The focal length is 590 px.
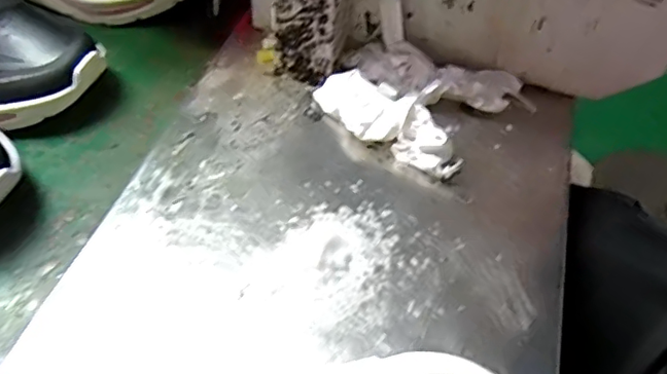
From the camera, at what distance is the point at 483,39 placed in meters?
0.372

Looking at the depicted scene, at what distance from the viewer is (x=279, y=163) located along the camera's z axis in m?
0.338

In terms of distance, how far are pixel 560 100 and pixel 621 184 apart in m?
0.952

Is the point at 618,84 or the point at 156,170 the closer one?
the point at 156,170

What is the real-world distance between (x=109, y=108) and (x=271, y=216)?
0.165 m

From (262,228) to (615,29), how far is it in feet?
0.761

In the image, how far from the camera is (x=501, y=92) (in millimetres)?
369

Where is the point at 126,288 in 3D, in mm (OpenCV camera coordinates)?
(-103, 50, 292)

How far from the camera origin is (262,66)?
39.2cm

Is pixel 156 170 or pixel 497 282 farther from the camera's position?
pixel 156 170

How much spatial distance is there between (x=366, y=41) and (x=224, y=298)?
0.198m

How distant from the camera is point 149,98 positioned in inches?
16.08

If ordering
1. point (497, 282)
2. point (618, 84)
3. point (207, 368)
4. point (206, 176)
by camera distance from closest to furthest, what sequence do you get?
point (207, 368), point (497, 282), point (206, 176), point (618, 84)

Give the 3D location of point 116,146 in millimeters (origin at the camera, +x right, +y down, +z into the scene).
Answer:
(-140, -26, 378)

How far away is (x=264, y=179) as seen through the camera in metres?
0.331

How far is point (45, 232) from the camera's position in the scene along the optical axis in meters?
0.337

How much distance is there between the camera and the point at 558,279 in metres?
0.298

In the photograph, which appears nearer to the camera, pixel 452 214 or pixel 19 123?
pixel 452 214

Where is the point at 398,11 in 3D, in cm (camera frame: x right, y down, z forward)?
(4.0, -10.8, 36.0)

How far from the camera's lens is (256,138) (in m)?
0.351

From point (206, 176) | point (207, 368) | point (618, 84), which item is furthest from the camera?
point (618, 84)

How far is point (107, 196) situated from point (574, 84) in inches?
11.83

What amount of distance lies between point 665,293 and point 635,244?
0.031 m
